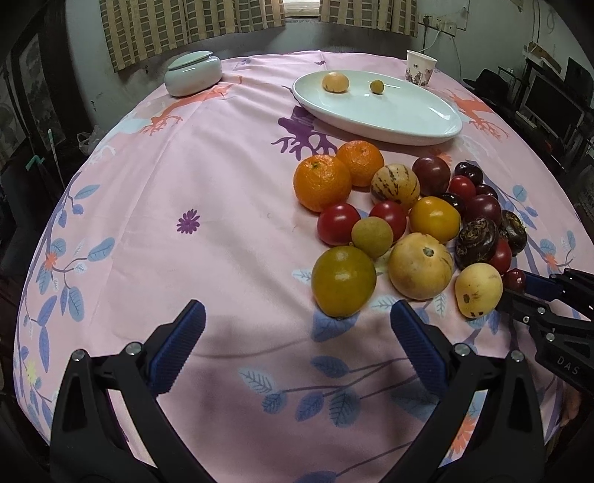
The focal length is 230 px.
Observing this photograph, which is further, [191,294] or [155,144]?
[155,144]

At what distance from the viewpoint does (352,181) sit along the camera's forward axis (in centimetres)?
19.1

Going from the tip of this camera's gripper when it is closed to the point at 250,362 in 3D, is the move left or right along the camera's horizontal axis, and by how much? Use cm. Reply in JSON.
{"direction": "left", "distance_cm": 2.8}

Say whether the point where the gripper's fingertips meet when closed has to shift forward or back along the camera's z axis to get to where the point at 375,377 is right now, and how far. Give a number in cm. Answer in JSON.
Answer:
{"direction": "back", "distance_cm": 2.1}

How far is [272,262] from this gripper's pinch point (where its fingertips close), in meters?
0.036

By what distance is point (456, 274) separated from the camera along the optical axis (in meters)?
0.145

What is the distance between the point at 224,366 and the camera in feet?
0.387

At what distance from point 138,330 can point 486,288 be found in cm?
24.1

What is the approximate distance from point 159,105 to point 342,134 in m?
0.412

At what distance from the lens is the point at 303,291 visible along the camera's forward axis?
145mm

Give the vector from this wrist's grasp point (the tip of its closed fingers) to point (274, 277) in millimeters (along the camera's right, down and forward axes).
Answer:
(-15, -7, 22)

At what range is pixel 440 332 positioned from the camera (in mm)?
75

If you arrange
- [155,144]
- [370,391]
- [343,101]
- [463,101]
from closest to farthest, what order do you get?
[370,391] < [155,144] < [343,101] < [463,101]

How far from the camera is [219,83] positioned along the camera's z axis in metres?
0.414

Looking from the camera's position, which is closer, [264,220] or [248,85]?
[264,220]

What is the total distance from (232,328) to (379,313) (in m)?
0.094

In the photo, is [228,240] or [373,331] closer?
[373,331]

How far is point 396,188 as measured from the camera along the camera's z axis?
0.157 metres

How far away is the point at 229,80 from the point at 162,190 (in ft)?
1.211

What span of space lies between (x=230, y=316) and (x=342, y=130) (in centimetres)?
23.8

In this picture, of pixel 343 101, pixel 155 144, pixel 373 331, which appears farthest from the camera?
pixel 343 101

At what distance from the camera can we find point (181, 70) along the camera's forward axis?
34.1 cm

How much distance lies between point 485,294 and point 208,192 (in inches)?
9.45

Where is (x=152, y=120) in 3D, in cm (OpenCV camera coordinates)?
(-27.3, -21.7, 33.0)

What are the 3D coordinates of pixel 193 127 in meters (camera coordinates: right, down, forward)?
(-0.153, -0.161, 0.288)

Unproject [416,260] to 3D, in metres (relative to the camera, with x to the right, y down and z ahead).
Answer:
(0.072, 0.015, 0.123)

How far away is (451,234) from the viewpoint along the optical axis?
0.466 ft
